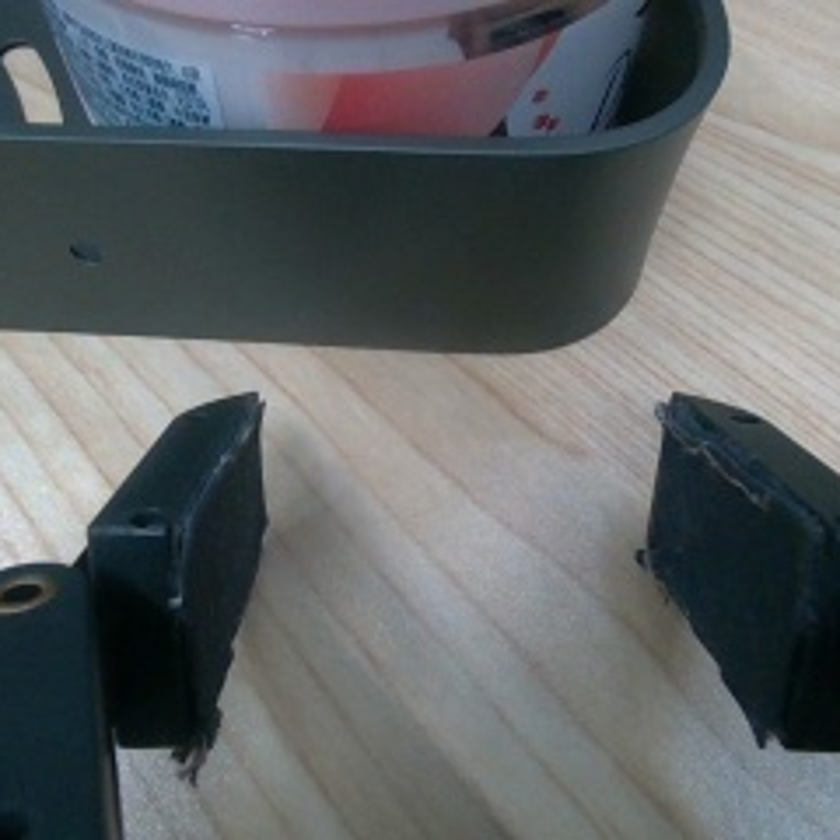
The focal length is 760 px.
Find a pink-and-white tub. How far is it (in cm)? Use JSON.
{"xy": [344, 68], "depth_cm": 8.6}
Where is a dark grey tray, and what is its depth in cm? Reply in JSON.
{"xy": [257, 225], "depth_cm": 10.3}
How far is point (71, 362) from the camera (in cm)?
12.5
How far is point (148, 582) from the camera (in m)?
0.064
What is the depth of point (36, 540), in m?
0.109
